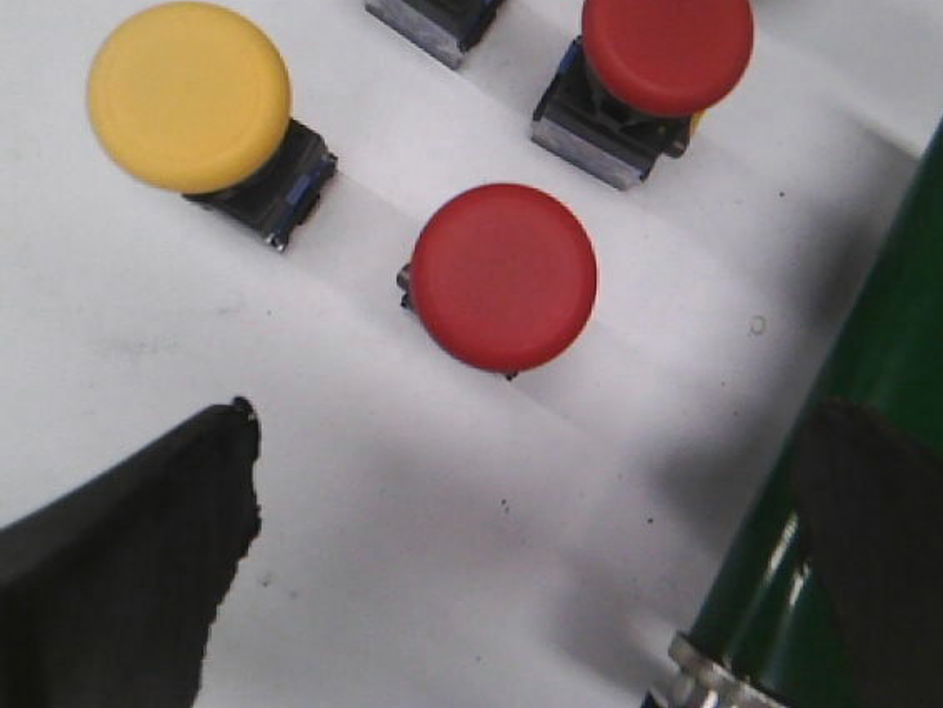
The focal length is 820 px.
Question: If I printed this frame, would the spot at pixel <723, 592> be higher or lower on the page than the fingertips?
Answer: lower

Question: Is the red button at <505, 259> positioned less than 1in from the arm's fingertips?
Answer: no

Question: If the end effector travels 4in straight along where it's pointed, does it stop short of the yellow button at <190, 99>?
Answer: no

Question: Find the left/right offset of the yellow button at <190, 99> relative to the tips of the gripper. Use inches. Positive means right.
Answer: -2.6

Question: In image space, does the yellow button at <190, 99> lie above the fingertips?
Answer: yes

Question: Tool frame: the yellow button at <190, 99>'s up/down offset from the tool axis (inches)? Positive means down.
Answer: -1.9

